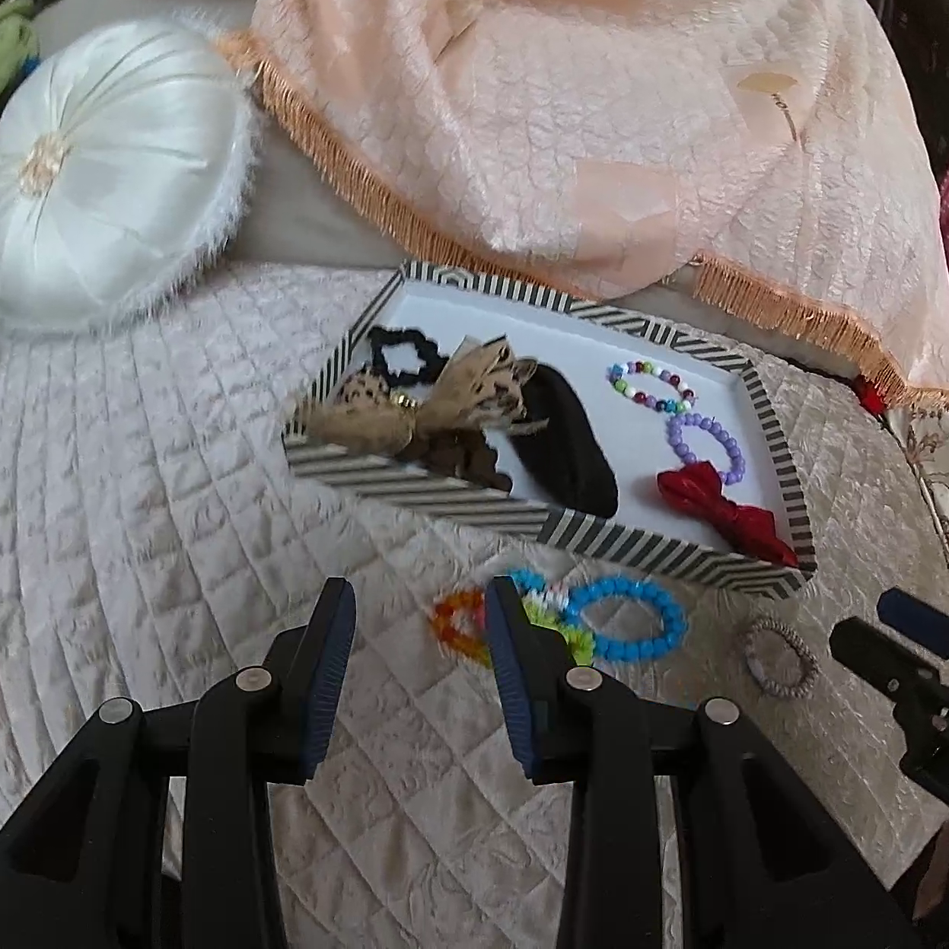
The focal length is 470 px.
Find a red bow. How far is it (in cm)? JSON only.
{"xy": [689, 490], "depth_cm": 24.7}
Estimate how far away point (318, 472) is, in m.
0.255
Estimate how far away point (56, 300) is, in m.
0.320
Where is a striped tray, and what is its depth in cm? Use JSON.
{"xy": [372, 476], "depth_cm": 24.4}
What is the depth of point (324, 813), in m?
0.152
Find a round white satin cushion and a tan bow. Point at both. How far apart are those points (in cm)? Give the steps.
Round white satin cushion: at (118, 157), depth ≈ 27.6 cm
Tan bow: at (478, 390), depth ≈ 22.9 cm
Difference in the image plane ≈ 37.7 cm
Depth difference = 27.6 - 22.9 = 4.7 cm
Total distance = sqrt(difference in the image plane^2 + depth difference^2) = sqrt(37.7^2 + 4.7^2) = 38.0 cm
